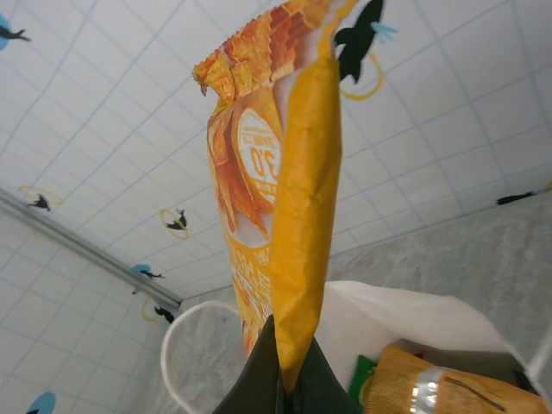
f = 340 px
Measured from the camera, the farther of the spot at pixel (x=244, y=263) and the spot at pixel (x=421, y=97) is the spot at pixel (x=421, y=97).
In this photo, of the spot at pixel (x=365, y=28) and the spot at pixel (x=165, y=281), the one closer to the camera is the spot at pixel (x=365, y=28).
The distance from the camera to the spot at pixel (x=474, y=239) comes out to 524 millimetres.
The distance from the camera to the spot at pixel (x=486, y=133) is 470 millimetres.
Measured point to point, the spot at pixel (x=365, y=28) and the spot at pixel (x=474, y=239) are 355 millimetres apart.
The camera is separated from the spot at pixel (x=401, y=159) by 531 millimetres.
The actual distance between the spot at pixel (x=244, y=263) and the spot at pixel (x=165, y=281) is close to 999 millimetres.
